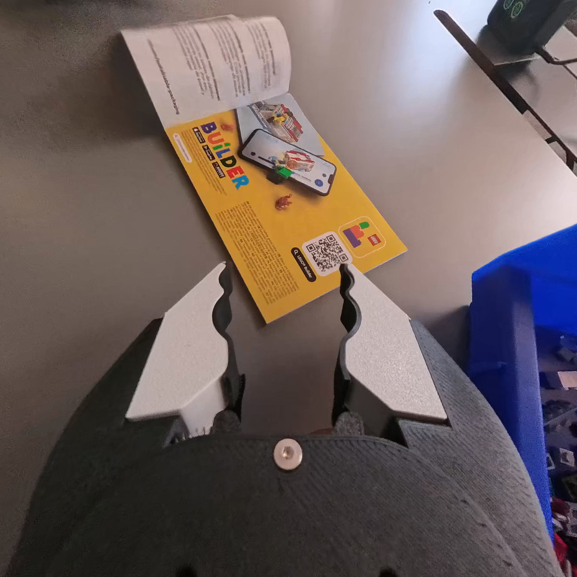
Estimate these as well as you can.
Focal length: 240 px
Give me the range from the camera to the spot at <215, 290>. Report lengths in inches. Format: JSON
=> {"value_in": 4.2}
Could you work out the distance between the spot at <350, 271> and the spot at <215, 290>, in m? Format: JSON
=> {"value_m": 0.068}
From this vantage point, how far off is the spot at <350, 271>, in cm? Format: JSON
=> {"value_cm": 12.5}
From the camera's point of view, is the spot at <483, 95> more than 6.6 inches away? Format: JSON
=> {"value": true}
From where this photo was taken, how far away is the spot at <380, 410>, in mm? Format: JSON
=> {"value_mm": 64}
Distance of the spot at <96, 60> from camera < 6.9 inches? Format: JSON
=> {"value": false}
